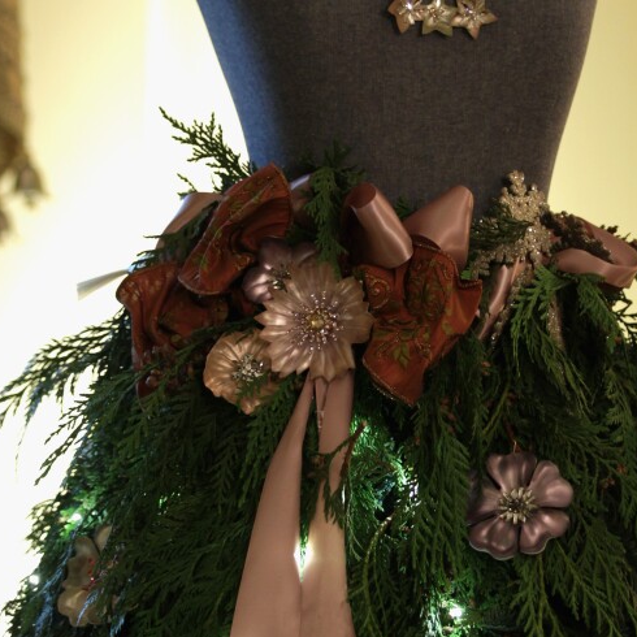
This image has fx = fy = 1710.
What is the direct line distance between the shiny gold ribbon loop seen at <376, 229> and the red ribbon bow seen at <204, 268>?
A) 0.8 ft
B) 0.5 ft
B) 0.5 ft
Sanity check: how long is the shiny gold ribbon loop seen at <376, 229> really?
0.2 ft
I'm wondering whether the shiny gold ribbon loop seen at <376, 229> is less wide than 0.06 ft.
A) No
B) Yes
A) No
From where this photo was taken, how far away is the red ribbon bow seen at <204, 268>?
A) 9.6 ft
B) 21.0 ft
C) 2.0 ft
D) 4.4 ft
D) 4.4 ft
Please estimate the real-world length of the red ribbon bow seen at <204, 268>, taking its longest visible dimension.
A) 0.6 ft
B) 1.1 ft
A) 0.6 ft
